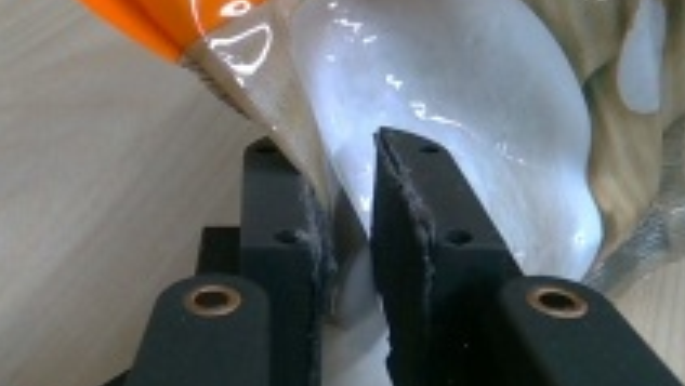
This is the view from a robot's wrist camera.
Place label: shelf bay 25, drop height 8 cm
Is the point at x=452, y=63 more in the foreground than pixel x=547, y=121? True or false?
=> true
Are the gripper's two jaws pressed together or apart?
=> The jaws are apart, with a gap between them.
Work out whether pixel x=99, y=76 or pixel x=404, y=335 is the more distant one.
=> pixel x=99, y=76
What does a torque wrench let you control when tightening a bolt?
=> How much torque is applied
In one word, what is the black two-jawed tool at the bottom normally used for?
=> Gripping
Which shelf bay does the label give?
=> Bay 25
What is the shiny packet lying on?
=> A pale wood-grain surface
